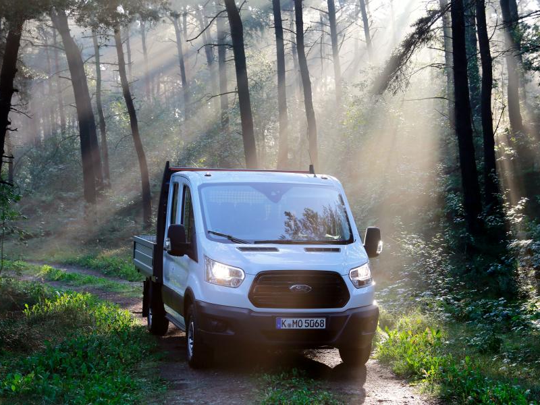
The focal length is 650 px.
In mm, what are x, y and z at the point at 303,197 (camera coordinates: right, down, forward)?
(445, -67, 8717)

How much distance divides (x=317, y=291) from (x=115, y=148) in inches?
1748

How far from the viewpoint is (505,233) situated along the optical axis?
15.5 m

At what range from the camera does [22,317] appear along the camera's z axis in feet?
37.3

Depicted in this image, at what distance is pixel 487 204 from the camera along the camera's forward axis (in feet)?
57.6

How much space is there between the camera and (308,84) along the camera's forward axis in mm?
25302

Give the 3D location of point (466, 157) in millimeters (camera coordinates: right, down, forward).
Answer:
(4792, -1097, 16045)

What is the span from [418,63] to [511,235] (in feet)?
51.7

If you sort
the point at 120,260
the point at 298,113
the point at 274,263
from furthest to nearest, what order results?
the point at 298,113, the point at 120,260, the point at 274,263

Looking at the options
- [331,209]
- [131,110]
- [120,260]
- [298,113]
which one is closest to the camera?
[331,209]

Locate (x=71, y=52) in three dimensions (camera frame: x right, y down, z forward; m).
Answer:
(-9.38, -7.11, 30.85)

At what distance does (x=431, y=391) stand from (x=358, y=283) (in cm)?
145

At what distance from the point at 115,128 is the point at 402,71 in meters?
42.1

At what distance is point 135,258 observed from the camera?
1224 centimetres

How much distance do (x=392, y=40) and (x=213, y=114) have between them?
20.7 metres

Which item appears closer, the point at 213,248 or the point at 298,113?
the point at 213,248

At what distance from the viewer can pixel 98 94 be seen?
1652 inches

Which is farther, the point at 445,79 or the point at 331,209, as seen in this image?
the point at 445,79

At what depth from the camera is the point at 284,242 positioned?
314 inches

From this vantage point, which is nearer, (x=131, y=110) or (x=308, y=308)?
(x=308, y=308)

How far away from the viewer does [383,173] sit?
28.2 m

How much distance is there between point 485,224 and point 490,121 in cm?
328

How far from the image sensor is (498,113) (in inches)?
1170
